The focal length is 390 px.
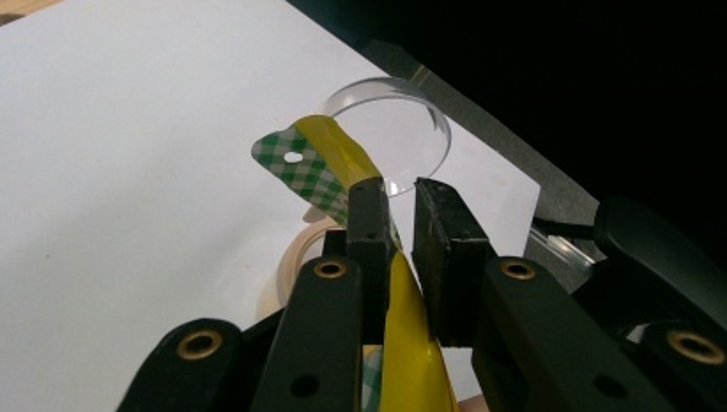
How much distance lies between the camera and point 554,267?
142.7 centimetres

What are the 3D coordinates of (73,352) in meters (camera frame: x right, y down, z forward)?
(-0.178, 0.090, 0.233)

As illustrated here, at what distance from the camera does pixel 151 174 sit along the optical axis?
0.988 ft

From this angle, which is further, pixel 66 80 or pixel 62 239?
pixel 66 80

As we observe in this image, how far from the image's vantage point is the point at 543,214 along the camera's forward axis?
59.23 inches

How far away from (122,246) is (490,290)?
0.912 ft

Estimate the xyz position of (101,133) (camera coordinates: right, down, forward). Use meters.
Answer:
(-0.207, -0.057, 0.300)

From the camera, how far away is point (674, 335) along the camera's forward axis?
0.063 m

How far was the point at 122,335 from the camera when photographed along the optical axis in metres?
0.247

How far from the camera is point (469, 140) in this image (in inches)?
18.41

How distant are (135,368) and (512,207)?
0.389 m

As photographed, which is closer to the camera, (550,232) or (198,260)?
(198,260)

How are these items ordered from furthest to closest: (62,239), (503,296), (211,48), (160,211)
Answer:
(211,48), (160,211), (62,239), (503,296)

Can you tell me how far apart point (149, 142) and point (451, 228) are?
306 mm

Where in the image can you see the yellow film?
(317, 160)

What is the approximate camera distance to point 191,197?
0.306 metres

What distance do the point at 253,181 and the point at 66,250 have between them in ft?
0.461

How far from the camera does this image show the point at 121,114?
314mm
